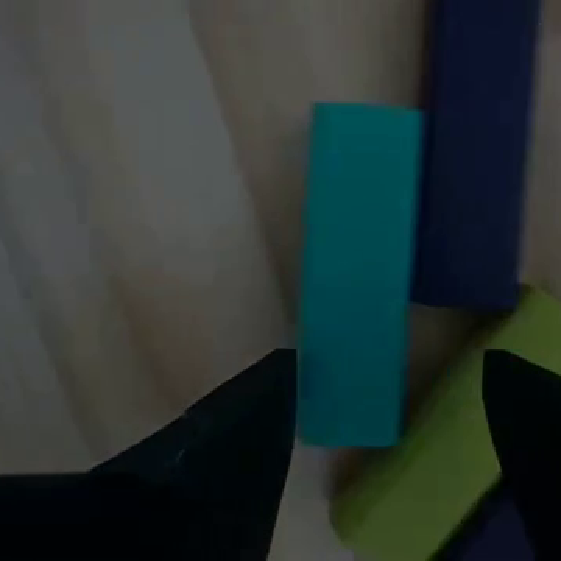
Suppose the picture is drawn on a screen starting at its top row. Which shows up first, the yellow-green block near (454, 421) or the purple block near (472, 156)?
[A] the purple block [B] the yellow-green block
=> A
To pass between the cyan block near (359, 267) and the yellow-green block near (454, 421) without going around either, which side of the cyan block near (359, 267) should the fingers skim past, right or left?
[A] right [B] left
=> A
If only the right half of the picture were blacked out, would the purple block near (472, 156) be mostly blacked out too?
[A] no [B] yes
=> B
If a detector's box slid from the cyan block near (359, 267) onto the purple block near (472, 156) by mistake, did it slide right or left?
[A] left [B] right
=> B
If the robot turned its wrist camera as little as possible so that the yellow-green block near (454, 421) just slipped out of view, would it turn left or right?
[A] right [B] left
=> B
